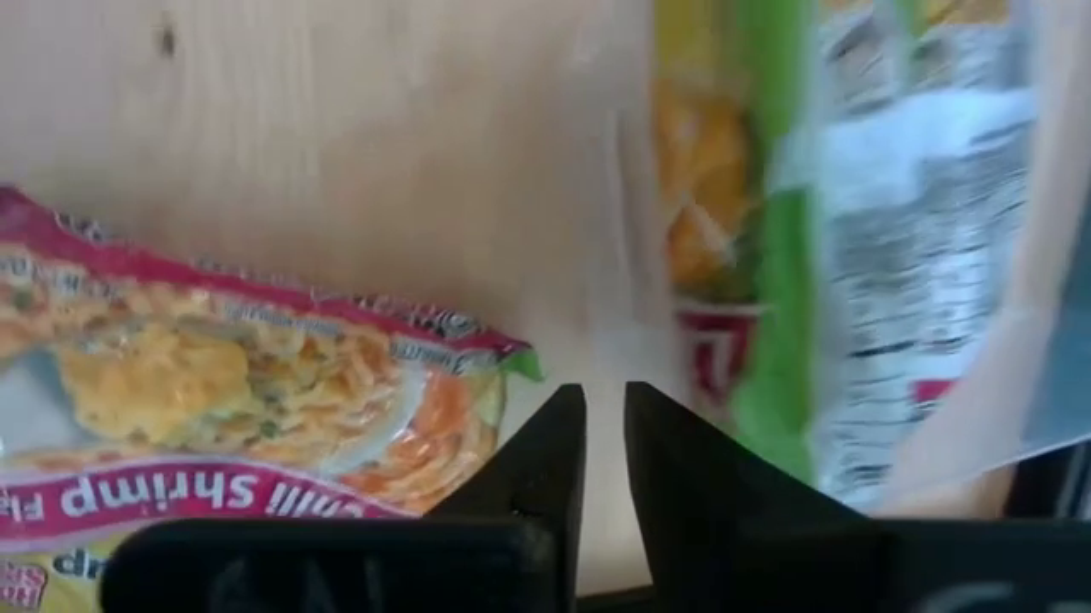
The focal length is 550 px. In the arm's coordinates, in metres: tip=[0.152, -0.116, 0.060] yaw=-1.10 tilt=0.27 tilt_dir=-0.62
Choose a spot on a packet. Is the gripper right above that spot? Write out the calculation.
Packet: pixel (222, 392)
Where the gripper would land: (523, 316)
Error right in the image ≈ -0.080 m
Error up in the image ≈ -0.005 m
Image right, in the arm's axes = (cos(yaw), sin(yaw)) = (cos(-1.10), sin(-1.10)) = (0.454, -0.891)
Image up, in the arm's axes = (-sin(yaw), cos(yaw)) = (0.891, 0.454)
Move = error right * image right + error up * image up = -0.080 * (0.454, -0.891) + (-0.005) * (0.891, 0.454) = (-0.041, 0.069) m
Target = tip + move = (0.152, -0.116) + (-0.041, 0.069) = (0.111, -0.047) m
Distance to move = sqrt((-0.041)^2 + 0.069^2) = 0.080 m
Lined up (within 0.02 m)? 0.080 >= 0.02, so no
